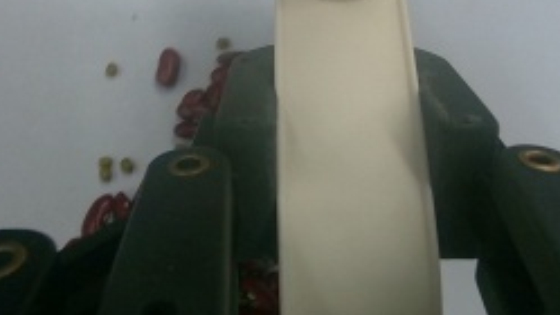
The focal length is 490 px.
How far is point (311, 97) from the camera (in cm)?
8.7
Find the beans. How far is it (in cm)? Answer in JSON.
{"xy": [190, 106], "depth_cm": 18.5}
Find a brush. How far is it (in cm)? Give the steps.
Pixel: (354, 163)
Edge pixels: (277, 97), (417, 92)
Apparent span = sqrt((417 - 277)**2 + (97 - 92)**2) = 140 px
Real span ~ 2.5 cm
Distance from the camera = focal length * real span / apparent span = 490 * 2.5 / 140 = 8.8 cm
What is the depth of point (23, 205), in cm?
15.7
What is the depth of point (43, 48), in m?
0.187
